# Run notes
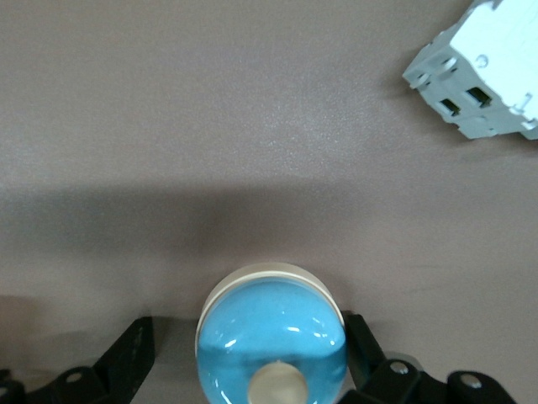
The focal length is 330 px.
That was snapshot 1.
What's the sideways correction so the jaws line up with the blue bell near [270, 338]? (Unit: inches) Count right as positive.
+0.4
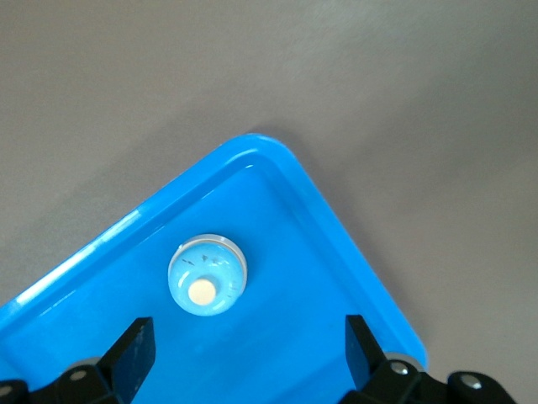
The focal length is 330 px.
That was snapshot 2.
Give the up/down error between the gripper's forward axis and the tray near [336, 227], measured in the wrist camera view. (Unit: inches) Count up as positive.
+1.2
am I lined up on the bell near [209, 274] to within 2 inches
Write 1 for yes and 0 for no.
1
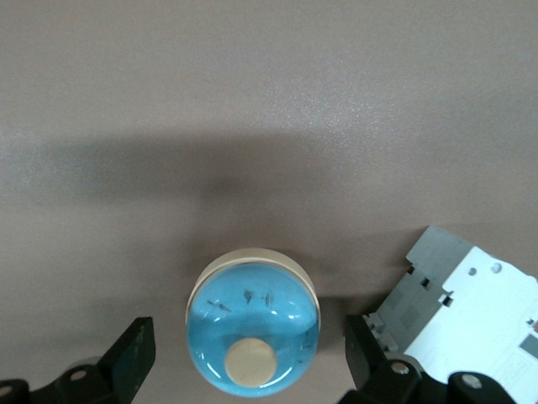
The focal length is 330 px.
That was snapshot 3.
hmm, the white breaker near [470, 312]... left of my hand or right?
right
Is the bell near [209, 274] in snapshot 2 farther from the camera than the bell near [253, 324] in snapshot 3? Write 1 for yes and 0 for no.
1
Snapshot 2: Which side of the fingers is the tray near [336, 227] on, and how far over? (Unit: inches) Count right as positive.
+2.4
